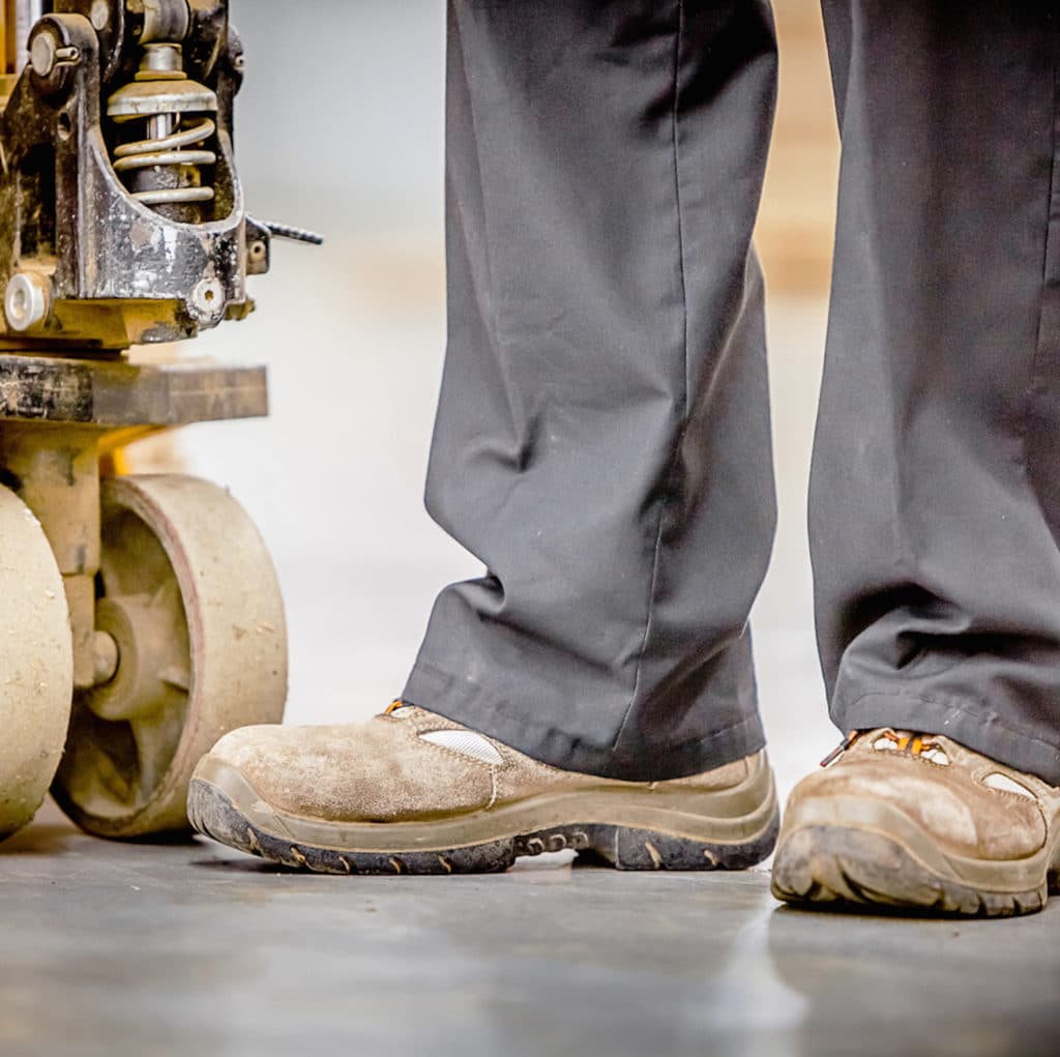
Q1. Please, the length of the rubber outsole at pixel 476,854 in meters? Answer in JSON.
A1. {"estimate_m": 0.29}

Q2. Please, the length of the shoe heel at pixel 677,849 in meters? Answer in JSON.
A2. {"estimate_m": 0.09}

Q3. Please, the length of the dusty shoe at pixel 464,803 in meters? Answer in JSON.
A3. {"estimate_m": 0.30}

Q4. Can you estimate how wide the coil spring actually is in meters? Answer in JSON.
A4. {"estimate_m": 0.05}

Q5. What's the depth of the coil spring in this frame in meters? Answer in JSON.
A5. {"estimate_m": 1.49}

